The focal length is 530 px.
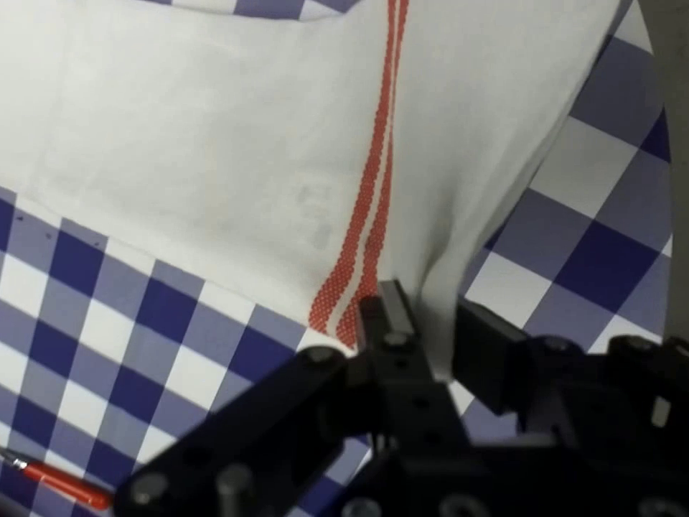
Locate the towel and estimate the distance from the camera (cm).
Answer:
[184,143], 34.0 cm

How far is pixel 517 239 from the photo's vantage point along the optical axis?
1.079ft

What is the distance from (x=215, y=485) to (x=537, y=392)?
0.209 ft

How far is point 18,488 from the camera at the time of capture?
1.666ft

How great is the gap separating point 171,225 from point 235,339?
0.330 ft

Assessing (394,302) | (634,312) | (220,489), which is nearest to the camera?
(220,489)

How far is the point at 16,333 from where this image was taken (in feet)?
1.455

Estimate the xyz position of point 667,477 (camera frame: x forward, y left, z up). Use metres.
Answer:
(0.083, -0.049, -0.033)

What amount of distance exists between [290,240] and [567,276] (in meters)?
0.174

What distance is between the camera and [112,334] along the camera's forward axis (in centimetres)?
42.2

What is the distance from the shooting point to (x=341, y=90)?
1.014ft

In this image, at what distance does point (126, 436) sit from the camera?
45.5 centimetres

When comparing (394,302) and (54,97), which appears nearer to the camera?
(394,302)

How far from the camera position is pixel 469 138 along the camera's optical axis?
16.3 cm

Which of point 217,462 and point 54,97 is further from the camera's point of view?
point 54,97

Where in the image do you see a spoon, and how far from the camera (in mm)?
(33,469), 486 mm

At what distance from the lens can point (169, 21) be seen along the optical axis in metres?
0.324

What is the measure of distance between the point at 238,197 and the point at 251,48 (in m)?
0.092

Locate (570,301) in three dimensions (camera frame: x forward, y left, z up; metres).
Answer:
(0.334, -0.140, -0.027)
